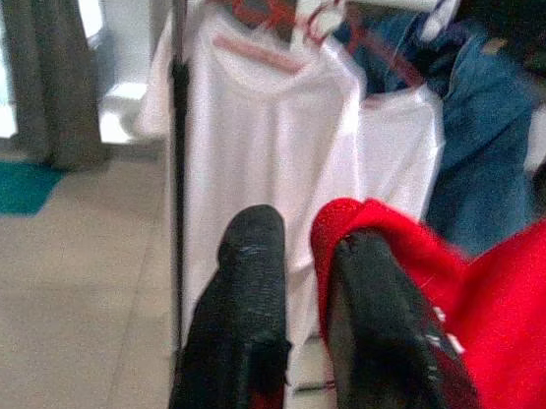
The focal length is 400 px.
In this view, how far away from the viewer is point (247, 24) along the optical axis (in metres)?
0.531

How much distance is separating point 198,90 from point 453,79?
1.174 feet

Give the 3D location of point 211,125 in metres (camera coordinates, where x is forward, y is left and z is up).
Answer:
(0.615, 0.096, 0.123)

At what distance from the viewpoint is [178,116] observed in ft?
1.875

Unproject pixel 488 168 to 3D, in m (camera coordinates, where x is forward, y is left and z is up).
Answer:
(0.594, -0.319, 0.053)

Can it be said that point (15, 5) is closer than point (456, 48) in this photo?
No

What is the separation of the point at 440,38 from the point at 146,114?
479 millimetres

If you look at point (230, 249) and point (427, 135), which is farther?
point (427, 135)

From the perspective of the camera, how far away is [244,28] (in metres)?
0.537

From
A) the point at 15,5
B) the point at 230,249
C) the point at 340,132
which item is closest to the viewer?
the point at 230,249

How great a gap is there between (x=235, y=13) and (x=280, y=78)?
111mm

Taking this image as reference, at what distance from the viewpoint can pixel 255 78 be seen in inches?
21.49

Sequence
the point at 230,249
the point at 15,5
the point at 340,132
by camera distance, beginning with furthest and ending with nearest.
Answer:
the point at 15,5
the point at 340,132
the point at 230,249

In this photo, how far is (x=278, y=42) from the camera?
1.696 feet

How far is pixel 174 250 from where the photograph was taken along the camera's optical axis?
722mm

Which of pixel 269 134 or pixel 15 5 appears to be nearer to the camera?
pixel 269 134

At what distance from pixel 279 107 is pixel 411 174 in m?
0.207

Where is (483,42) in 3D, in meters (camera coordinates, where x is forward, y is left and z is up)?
(0.552, -0.293, 0.226)

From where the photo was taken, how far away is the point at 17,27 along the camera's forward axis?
1126 millimetres

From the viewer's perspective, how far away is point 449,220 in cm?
64.8

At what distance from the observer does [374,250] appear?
74mm

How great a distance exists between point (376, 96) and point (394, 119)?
50mm

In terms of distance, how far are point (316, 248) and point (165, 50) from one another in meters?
0.606
